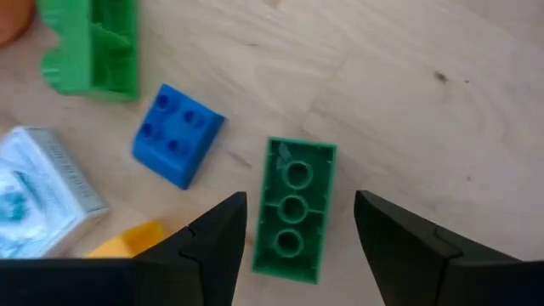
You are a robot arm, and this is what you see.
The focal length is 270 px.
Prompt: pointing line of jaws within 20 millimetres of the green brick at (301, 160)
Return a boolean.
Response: true

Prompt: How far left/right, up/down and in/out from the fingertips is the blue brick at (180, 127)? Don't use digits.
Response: fifty-seven millimetres left, twenty-one millimetres up, thirty-six millimetres forward

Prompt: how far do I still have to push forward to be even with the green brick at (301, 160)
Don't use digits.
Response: twenty millimetres

